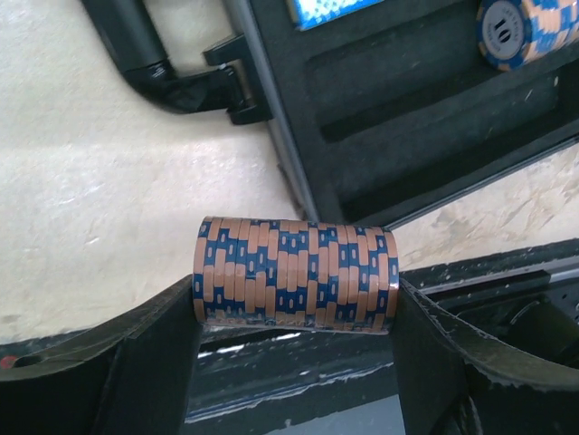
**Question:** If I'm looking through this camera, how far away is pixel (278, 182)?
**Answer:** Roughly 24.9 cm.

**Question:** Is the distance from the camera to pixel (463, 417) greater than the distance to pixel (483, 57)? (yes/no)
**Answer:** No.

**Question:** Find out if pixel (411, 110) is farther than 34 cm from the camera
(yes/no)
**Answer:** No.

**Question:** Checking: how far is pixel (456, 305) from my camera right now?
**Answer:** About 35.3 cm.

**Question:** Can you tell how far pixel (429, 215) is from the camera?
**Answer:** 30.2 cm or so.

**Question:** What's the distance to pixel (494, 243) from the camera position?
**Answer:** That's 34.3 cm.

**Question:** Measure how far pixel (463, 417) and pixel (494, 243) are from each other.
**Answer:** Best guess: 31.1 cm.

